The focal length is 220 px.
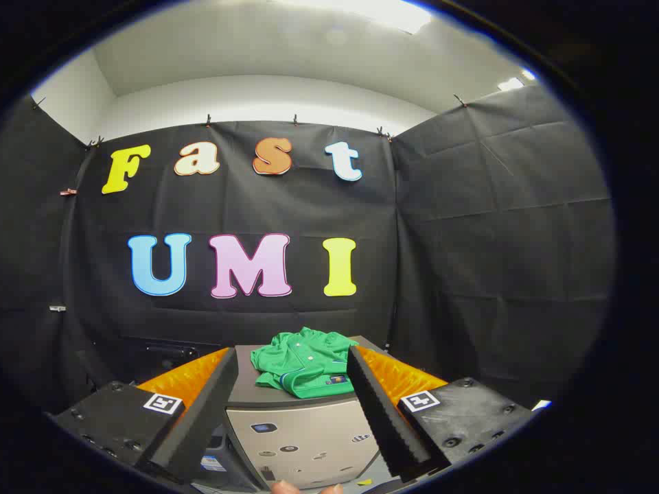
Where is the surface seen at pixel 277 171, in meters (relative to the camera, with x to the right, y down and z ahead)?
(-0.248, -0.442, 1.055)

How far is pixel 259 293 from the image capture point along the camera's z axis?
900 millimetres

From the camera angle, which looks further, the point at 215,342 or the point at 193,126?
the point at 193,126

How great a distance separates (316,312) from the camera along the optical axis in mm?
961

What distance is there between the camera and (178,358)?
0.460 metres

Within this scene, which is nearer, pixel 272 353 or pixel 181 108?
pixel 272 353

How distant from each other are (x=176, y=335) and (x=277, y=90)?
1889 millimetres

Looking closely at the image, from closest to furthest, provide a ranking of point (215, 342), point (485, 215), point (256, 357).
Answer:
point (256, 357) → point (485, 215) → point (215, 342)

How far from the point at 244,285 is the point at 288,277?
0.194 metres

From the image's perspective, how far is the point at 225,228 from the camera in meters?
0.909

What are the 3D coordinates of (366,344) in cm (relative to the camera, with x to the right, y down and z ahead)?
(10.4, 28.0, 52.1)

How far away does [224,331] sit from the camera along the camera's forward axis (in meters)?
0.812

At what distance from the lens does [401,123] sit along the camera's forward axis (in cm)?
150.3

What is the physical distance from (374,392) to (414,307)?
3.332ft

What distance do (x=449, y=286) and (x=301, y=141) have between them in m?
1.123

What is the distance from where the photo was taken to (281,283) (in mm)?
939

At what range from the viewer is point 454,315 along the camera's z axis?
30.69 inches
